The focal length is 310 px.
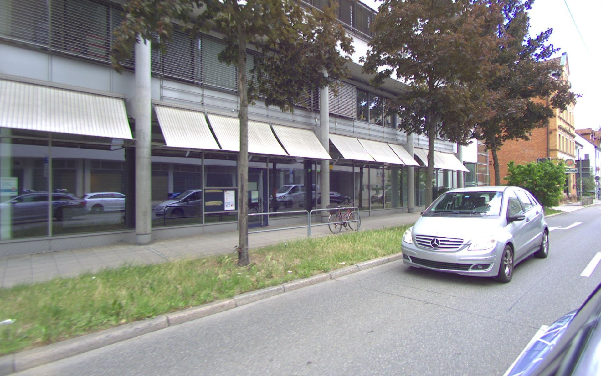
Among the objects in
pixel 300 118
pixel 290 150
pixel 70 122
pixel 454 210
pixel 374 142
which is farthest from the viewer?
pixel 374 142

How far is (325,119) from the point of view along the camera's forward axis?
44.7 feet

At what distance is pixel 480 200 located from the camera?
25.4ft

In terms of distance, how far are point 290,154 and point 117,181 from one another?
300 inches

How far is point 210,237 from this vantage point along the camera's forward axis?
9.66m

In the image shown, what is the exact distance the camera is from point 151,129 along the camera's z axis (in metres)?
10.2

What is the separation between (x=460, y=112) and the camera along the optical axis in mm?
11003

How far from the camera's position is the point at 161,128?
883 cm

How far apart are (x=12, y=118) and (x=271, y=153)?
6678 mm

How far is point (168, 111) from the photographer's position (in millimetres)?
9511

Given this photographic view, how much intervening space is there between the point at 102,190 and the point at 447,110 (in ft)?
46.8

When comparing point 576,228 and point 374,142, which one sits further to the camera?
point 374,142

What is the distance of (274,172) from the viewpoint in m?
15.3

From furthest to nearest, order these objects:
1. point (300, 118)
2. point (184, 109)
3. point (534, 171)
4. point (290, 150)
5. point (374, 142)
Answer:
point (534, 171) > point (374, 142) > point (300, 118) > point (290, 150) > point (184, 109)

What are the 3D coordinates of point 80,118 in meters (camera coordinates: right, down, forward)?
(-5.23, -1.54, 7.54)

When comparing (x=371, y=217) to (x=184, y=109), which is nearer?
(x=184, y=109)

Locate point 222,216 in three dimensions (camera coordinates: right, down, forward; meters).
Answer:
(-3.78, 1.57, 15.79)

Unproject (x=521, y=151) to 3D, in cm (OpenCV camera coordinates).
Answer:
(2310, -327, 3192)

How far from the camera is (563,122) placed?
3068 cm

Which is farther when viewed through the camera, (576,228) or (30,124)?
(576,228)

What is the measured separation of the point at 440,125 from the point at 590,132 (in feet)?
221

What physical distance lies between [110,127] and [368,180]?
12.5m

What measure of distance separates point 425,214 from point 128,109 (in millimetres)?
8489
